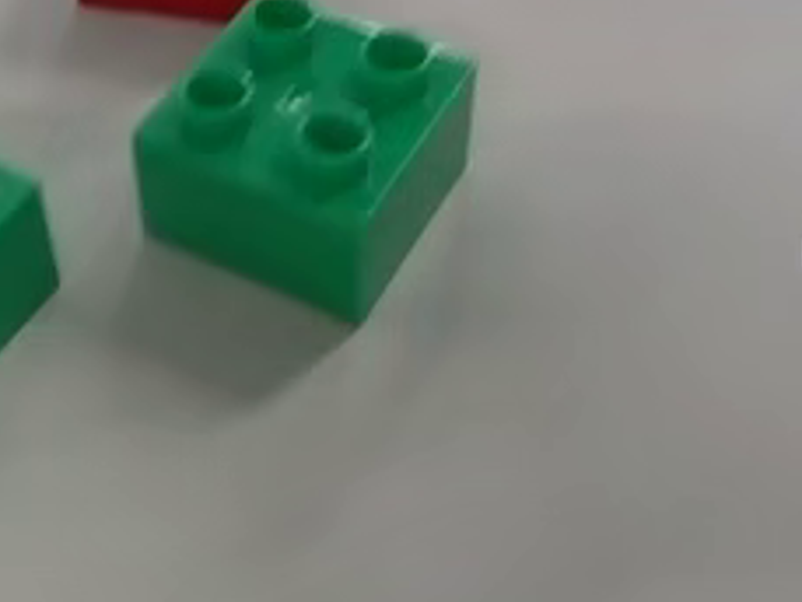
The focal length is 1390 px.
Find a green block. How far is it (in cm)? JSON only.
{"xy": [299, 155], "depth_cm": 16.5}
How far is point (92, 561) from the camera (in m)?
0.151
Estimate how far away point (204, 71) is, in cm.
17.6
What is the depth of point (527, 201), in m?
0.185
